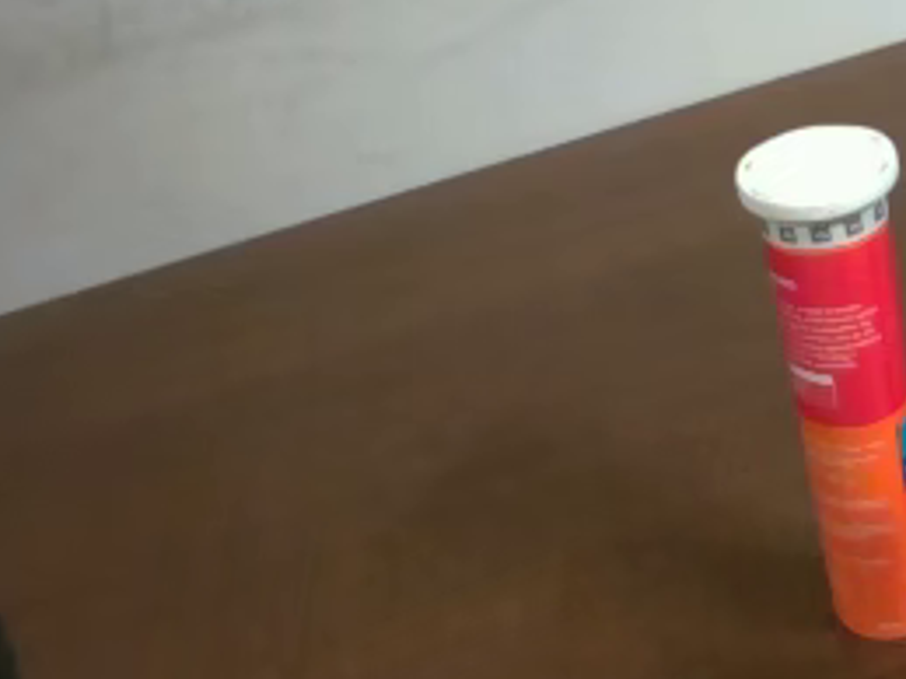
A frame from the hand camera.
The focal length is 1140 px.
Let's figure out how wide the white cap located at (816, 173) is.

It's about 3.4cm across.

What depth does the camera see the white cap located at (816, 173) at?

24.0cm, roughly.

